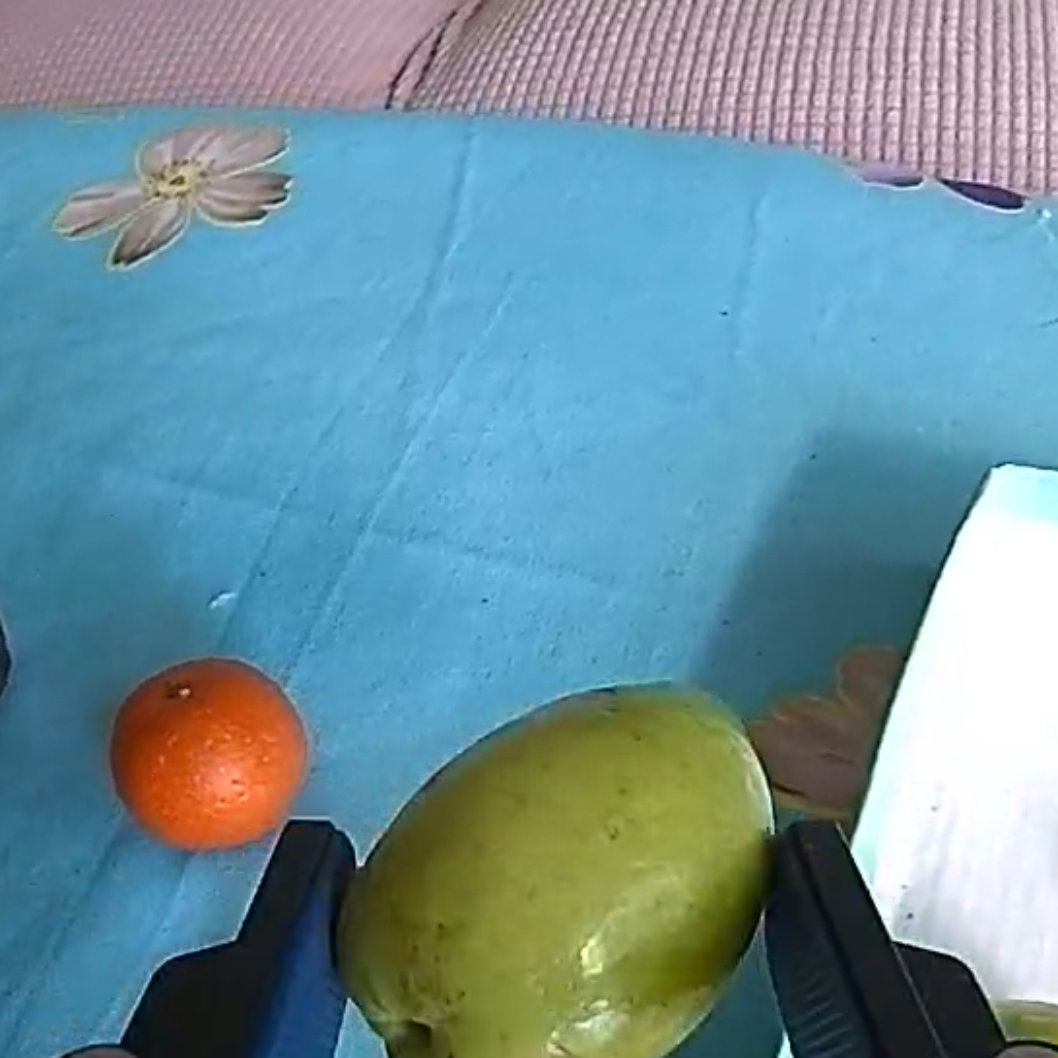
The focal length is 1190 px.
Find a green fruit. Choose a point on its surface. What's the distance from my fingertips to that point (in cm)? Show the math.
Where the fingertips would meet: pixel (559, 874), depth ~ 12.9 cm
Green fruit: pixel (550, 915), depth ~ 10.4 cm
Forward = object depth - fingertip depth = 10.4 - 12.9 = -2.5 cm
Right of the fingertips ~ -0.1 cm
Down from the fingertips ~ -0.3 cm
Distance = sqrt(forward**2 + right**2 + down**2) = sqrt((-2.5)**2 + (-0.1)**2 + (-0.3)**2) = 2.5 cm
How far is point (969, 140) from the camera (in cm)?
38.4
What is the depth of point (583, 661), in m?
0.249
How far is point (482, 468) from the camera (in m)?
0.287
